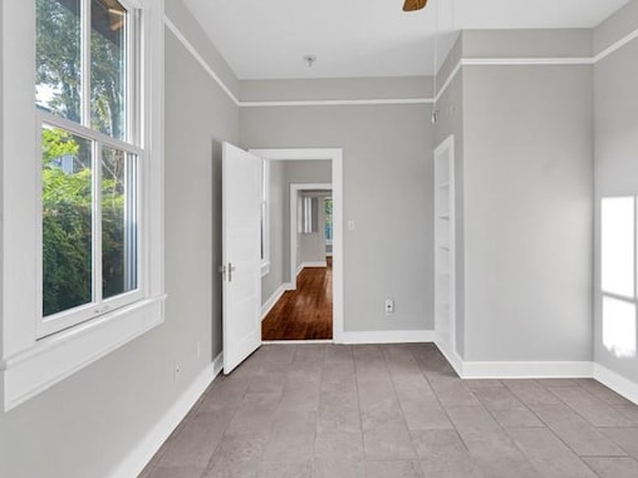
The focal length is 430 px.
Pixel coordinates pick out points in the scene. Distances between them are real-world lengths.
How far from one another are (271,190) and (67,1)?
211 inches

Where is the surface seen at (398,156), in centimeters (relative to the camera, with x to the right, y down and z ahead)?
(86, -89, 459)

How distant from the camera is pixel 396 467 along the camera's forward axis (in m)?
2.22

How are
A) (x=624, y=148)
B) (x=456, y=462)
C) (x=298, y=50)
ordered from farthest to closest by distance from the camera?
1. (x=298, y=50)
2. (x=624, y=148)
3. (x=456, y=462)

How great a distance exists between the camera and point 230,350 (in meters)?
3.76

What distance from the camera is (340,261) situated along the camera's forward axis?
461 cm

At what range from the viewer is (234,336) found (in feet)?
12.6

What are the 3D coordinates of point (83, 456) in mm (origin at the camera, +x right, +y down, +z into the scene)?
(-970, 899, 1795)

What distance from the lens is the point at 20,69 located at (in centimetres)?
143

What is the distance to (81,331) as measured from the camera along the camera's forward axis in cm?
176

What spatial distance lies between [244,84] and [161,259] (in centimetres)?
273

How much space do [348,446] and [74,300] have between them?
1.64 meters

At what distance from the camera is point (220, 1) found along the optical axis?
10.2 ft

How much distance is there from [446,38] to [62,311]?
351 centimetres

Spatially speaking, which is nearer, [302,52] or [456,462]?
[456,462]

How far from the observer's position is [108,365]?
2.01 metres

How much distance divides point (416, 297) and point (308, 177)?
4601 mm

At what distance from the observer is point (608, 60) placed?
3273mm

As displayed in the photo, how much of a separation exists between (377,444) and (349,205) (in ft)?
8.79

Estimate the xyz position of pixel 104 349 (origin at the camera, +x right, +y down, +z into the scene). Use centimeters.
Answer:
(-95, 49, 193)

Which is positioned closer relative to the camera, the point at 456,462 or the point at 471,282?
the point at 456,462

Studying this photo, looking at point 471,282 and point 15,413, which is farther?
point 471,282

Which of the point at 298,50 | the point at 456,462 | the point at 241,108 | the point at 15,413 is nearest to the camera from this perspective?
the point at 15,413
